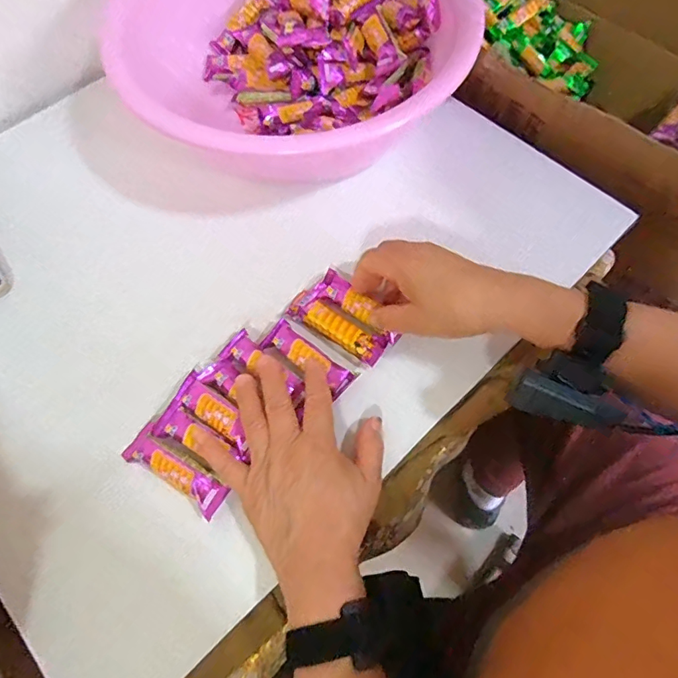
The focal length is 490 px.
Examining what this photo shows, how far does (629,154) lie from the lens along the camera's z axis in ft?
1.511

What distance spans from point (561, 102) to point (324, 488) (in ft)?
1.399

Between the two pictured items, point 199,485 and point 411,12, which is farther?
point 411,12

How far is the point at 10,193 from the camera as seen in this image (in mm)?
483

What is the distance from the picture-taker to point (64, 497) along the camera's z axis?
372mm

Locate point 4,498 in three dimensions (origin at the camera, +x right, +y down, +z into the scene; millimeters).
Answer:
(-254, 121, 368)

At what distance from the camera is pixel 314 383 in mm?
372

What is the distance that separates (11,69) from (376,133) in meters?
0.423

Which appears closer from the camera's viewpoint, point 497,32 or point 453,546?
point 497,32

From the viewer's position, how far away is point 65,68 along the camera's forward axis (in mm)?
550

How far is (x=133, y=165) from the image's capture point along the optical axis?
498mm

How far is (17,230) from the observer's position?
1.538 ft

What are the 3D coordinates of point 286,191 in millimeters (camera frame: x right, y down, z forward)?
(-53, -149, 489)

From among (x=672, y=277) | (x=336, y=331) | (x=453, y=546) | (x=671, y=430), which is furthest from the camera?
(x=453, y=546)

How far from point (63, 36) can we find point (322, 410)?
0.515 meters

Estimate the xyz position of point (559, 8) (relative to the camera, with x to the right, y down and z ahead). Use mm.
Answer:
(337, -506, 742)

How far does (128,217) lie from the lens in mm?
483

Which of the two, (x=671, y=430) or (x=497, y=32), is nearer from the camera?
(x=671, y=430)

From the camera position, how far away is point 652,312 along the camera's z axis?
12.87 inches

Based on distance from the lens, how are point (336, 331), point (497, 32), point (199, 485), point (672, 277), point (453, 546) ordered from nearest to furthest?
point (199, 485)
point (336, 331)
point (672, 277)
point (497, 32)
point (453, 546)

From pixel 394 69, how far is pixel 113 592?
52.8 centimetres

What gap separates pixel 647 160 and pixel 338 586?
1.500 ft

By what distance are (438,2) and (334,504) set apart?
0.480 m
